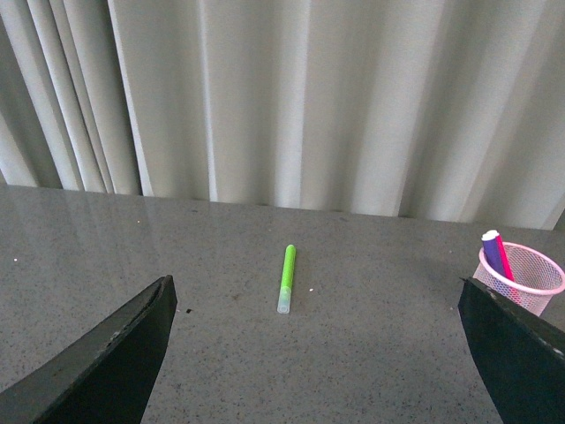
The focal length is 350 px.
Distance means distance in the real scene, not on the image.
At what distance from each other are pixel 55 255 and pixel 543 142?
82.0 centimetres

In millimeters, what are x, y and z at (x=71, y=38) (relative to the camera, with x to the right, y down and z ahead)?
(-320, -272, 530)

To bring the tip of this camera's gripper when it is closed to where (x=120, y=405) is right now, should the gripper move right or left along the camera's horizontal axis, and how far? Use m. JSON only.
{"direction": "left", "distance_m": 0.043}

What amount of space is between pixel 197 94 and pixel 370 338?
472 mm

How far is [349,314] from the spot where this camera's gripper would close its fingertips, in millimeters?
374

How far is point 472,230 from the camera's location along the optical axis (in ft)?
2.140

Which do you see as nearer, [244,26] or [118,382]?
[118,382]

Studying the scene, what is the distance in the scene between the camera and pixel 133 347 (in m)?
0.077

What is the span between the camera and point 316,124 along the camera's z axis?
1.935 feet

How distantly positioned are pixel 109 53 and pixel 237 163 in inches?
10.62

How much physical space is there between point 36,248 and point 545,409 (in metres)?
0.643

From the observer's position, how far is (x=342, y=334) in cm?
42.4

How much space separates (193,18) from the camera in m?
0.530

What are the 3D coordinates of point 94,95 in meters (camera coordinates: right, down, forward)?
(-0.310, -0.200, 0.576)

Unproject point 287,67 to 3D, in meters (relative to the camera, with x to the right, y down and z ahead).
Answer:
(0.007, -0.236, 0.555)

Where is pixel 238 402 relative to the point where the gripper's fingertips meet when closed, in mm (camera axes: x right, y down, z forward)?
(-52, 161, 243)

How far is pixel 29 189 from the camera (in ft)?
2.318

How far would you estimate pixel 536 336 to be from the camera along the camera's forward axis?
74 millimetres

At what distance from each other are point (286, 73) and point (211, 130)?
156mm

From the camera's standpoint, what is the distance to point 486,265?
1.347ft

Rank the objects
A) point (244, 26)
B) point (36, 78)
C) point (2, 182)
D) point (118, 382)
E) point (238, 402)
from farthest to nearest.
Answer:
point (2, 182), point (36, 78), point (244, 26), point (238, 402), point (118, 382)

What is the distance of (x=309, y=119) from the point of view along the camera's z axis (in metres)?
0.582

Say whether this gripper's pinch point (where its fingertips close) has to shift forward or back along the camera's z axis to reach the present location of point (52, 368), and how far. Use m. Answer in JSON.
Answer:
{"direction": "back", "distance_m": 0.037}

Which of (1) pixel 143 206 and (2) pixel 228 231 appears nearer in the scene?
(2) pixel 228 231

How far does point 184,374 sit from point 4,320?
0.240 meters

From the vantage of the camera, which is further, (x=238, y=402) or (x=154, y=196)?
(x=154, y=196)

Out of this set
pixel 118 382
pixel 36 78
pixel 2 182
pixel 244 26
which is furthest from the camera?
pixel 2 182
